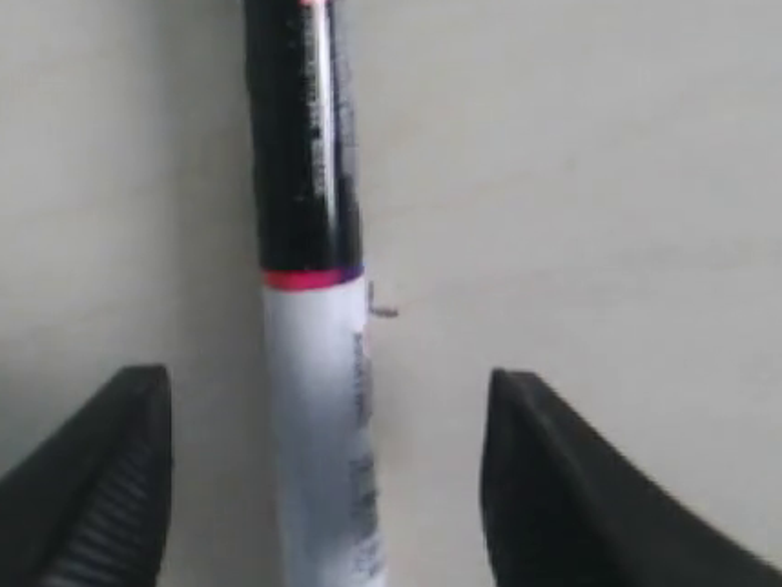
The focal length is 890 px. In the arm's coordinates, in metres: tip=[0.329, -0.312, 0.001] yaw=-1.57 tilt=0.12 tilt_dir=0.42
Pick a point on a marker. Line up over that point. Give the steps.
Marker: pixel (312, 347)
Spot straight below the gripper: (339, 435)
Offset right in the image ~ -0.004 m
Offset up in the image ~ 0.013 m
Image right, in the arm's axes = (cos(yaw), sin(yaw)) = (cos(-1.57), sin(-1.57)) = (0.001, -1.000)
Image up, in the arm's axes = (-sin(yaw), cos(yaw)) = (1.000, 0.001)
Move = offset right * image right + offset up * image up = -0.004 * (0.001, -1.000) + 0.013 * (1.000, 0.001) = (0.013, 0.004) m
Target = tip + move = (0.329, -0.312) + (0.013, 0.004) = (0.342, -0.308) m
Distance to move = sqrt(0.013**2 + 0.004**2) = 0.014 m
Lined up before moving (within 0.02 m)? 0.014 < 0.02, so yes
